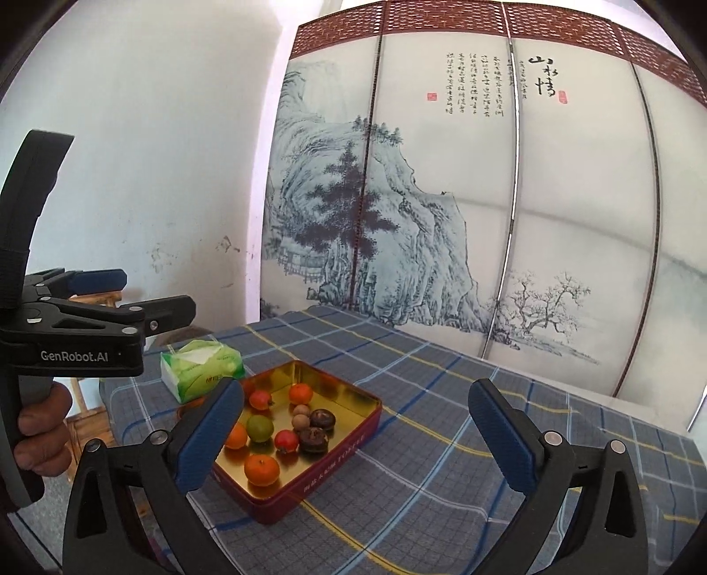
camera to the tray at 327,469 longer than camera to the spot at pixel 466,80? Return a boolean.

false

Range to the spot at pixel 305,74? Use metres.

0.887 metres

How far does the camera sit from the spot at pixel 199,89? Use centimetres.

73.3 centimetres

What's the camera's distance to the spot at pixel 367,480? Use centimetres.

27.6 centimetres

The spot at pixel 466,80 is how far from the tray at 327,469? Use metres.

1.059 metres

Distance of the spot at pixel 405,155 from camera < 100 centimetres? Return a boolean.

true

